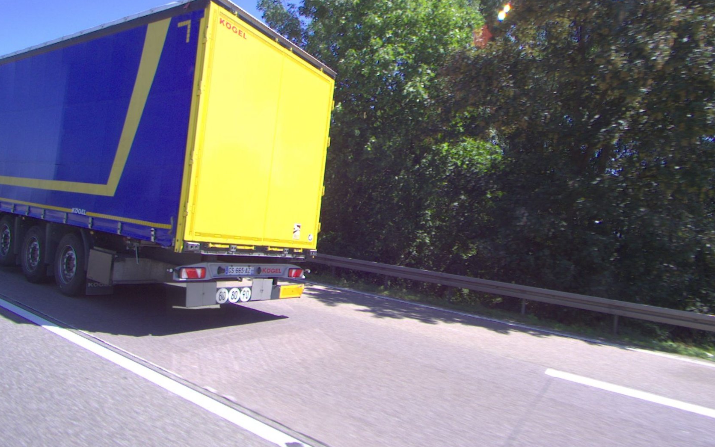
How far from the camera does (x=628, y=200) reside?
34.3 ft

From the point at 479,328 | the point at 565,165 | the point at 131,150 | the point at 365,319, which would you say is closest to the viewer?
the point at 131,150

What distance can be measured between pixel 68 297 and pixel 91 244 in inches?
34.0

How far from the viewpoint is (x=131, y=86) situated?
19.5 feet

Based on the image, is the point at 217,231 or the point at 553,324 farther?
the point at 553,324

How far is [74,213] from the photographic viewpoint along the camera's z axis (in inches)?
256

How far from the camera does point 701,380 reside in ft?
19.9

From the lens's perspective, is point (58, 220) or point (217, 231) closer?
point (217, 231)

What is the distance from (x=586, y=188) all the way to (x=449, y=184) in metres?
4.01

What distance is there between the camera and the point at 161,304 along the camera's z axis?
6.81 meters

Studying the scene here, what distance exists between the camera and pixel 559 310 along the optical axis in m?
10.6

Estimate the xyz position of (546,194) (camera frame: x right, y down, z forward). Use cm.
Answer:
(489, -72, 1092)

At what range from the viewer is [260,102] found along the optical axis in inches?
182

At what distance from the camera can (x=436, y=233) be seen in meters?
15.5

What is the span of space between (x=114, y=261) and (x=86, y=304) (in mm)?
953

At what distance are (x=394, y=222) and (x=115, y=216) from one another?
31.7 feet

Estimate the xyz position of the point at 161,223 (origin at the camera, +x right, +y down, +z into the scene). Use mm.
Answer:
(-2428, -4, 5273)

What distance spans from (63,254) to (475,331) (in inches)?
281

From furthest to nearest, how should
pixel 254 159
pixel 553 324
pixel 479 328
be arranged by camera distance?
1. pixel 553 324
2. pixel 479 328
3. pixel 254 159

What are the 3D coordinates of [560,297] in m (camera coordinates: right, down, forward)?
(4.77, 1.68, 9.80)

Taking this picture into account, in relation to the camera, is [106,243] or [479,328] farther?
[479,328]

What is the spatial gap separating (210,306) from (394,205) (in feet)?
27.3

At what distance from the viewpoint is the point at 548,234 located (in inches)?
413
